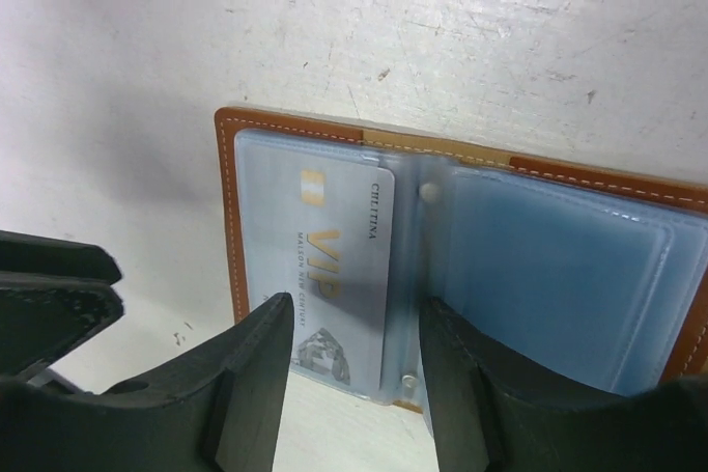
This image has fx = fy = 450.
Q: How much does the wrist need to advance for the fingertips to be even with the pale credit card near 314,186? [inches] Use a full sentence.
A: For the fingertips to be even with the pale credit card near 314,186, the arm must advance 1.0 in.
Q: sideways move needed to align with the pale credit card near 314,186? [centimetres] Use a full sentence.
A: To line the gripper up with the pale credit card near 314,186, it needs to move 1.3 cm left.
